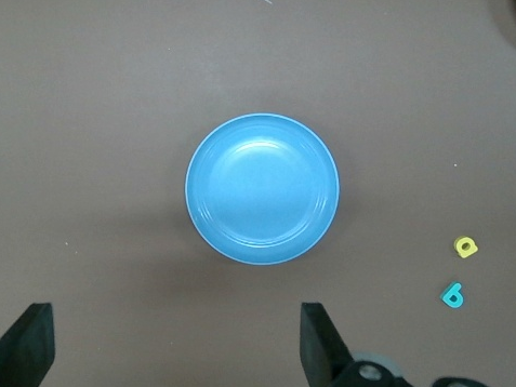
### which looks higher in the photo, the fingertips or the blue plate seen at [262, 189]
The blue plate seen at [262, 189].

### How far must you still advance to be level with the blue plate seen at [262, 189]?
395 mm.

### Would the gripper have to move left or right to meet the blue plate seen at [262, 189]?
Right.

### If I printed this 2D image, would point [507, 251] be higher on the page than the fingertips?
Yes.

